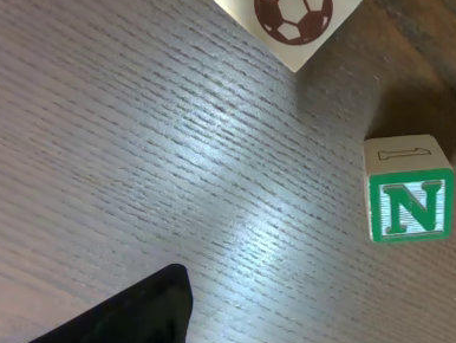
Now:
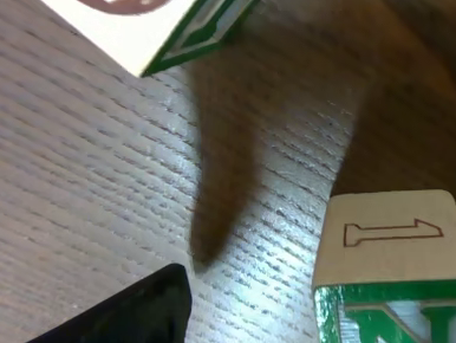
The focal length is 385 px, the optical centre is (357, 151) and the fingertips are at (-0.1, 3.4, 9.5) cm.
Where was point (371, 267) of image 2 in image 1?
[395, 167]
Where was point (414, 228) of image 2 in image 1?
[415, 151]
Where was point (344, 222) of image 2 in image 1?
[377, 150]
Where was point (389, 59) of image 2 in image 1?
[399, 60]
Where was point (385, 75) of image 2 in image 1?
[397, 69]
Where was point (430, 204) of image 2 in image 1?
[422, 140]
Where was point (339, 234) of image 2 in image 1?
[376, 155]
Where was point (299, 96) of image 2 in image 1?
[349, 82]
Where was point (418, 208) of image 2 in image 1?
[416, 142]
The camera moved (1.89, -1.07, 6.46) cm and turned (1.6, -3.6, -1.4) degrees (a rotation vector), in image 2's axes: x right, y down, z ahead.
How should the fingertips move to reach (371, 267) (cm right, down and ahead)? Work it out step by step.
Match in image 1: (395, 167)
Lens distortion: small
Without the rotation = (395, 167) rotated by (-1.6, 3.6, 1.4) degrees = (419, 179)
Disparity in y = 179 - 267 = -88 px
Pixels from centre = 179 - 151 = 28 px
Depth = (focal length * move down - pixels from centre * move ahead) / disparity = (385 * (-1.07) - 28 * 6.46) / (-88) = (-411.95 - 180.88) / (-88) = -592.83 / (-88) = 6.7 cm
Right of the camera = (x - centre x) * depth / focal length = (371 - 357) * 6.7 / 385 = 0.2 cm
Down from the camera = (y - centre y) * depth / focal length = (267 - 151) * 6.7 / 385 = 2.0 cm
Offset = (right, down, depth) - fingertips = (0.2, 2.0, 6.7) - (-0.1, 3.4, 9.5) = (0.3, -1.4, -2.8) cm
Would the fingertips close on that exact spot? no
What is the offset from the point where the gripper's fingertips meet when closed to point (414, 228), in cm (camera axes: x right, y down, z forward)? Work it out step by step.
Match in image 1: (415, 151)
Lens distortion: small
Without the rotation = (415, 151) rotated by (-1.6, 3.6, 1.4) degrees = (440, 164)
Disparity in y = 164 - 228 = -64 px
Pixels from centre = 164 - 151 = 13 px
Depth = (focal length * move down - pixels from centre * move ahead) / disparity = (385 * (-1.07) - 13 * 6.46) / (-64) = (-411.95 - 83.98) / (-64) = -495.93 / (-64) = 7.7 cm
Right of the camera = (x - centre x) * depth / focal length = (414 - 357) * 7.7 / 385 = 1.1 cm
Down from the camera = (y - centre y) * depth / focal length = (228 - 151) * 7.7 / 385 = 1.5 cm
Offset = (right, down, depth) - fingertips = (1.1, 1.5, 7.7) - (-0.1, 3.4, 9.5) = (1.2, -1.9, -1.8) cm
Would the fingertips close on that exact spot? no
